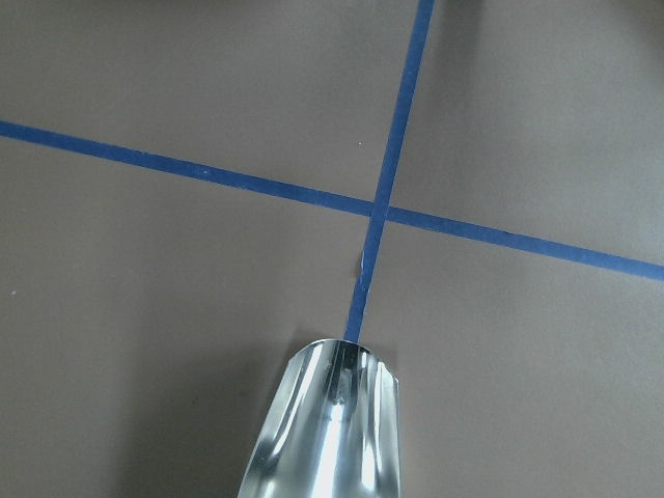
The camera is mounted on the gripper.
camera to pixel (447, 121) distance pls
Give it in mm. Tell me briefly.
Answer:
From the viewpoint of this photo, pixel (447, 121) is 323 mm away.
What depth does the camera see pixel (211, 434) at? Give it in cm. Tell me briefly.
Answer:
Along the camera's viewing axis, pixel (211, 434) is 32.0 cm out.
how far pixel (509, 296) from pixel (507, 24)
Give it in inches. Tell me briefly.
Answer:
Measured in 3D, the distance from pixel (509, 296) to pixel (507, 24) is 7.2 in.
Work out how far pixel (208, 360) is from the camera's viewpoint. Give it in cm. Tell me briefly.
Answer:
Pixel (208, 360) has a depth from the camera of 32.0 cm.
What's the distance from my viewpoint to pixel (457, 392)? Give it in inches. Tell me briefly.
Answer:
From where the picture was taken, pixel (457, 392) is about 12.8 in away.
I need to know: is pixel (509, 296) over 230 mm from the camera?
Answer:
Yes
